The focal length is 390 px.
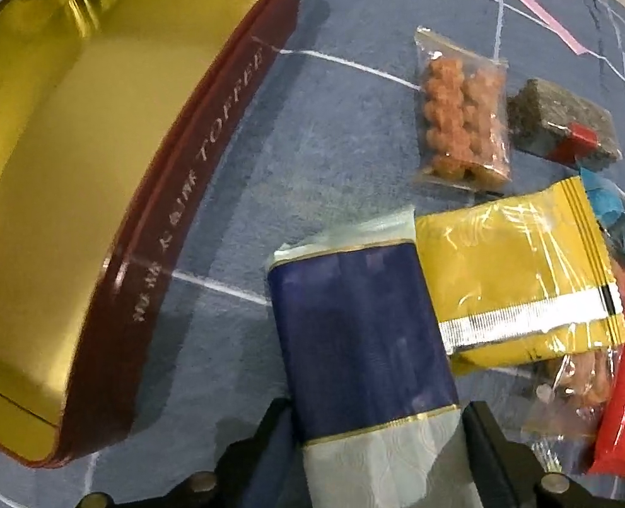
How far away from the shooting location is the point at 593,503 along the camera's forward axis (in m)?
0.049

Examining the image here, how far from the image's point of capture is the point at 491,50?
200 millimetres

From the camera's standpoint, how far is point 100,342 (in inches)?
3.91

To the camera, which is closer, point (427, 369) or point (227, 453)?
point (227, 453)

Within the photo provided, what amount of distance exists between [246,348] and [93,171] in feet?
0.356

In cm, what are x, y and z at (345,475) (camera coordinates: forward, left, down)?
(10.2, -0.8, 6.5)

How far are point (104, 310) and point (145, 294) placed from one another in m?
0.026

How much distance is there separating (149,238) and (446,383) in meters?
0.103

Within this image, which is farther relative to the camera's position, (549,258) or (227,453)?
(549,258)

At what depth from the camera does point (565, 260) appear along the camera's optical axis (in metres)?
0.128

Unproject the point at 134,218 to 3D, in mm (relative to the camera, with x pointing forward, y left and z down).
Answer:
(104, 52, -11)

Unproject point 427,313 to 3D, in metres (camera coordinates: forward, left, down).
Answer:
(0.117, -0.036, 0.018)

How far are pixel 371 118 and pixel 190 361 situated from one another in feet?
0.434

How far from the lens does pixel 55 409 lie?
12.7cm

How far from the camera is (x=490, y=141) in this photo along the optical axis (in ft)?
0.514

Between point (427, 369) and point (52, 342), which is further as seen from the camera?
point (52, 342)

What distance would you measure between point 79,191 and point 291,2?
131 millimetres

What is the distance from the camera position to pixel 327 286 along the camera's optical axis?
0.121 meters

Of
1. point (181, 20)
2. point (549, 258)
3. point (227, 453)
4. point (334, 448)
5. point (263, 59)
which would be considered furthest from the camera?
point (181, 20)

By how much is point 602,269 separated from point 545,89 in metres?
0.100

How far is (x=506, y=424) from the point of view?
13.7 cm

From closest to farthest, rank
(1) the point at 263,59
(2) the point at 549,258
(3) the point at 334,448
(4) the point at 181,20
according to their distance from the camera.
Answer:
(3) the point at 334,448 < (2) the point at 549,258 < (1) the point at 263,59 < (4) the point at 181,20

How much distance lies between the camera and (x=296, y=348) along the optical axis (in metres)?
0.119
